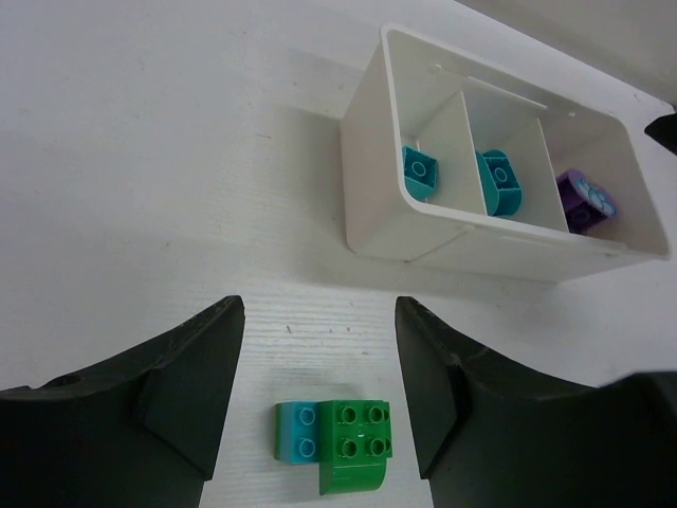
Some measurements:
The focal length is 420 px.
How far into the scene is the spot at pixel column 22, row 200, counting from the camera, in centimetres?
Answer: Approximately 23.0 cm
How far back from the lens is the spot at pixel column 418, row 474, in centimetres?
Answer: Approximately 27.4 cm
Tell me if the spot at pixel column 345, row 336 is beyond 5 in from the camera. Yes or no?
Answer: Yes
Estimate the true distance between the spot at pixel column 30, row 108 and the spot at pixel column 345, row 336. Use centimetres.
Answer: Approximately 24.4 cm
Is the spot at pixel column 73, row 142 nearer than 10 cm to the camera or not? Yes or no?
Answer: No
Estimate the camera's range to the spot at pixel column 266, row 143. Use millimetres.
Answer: Approximately 313 mm
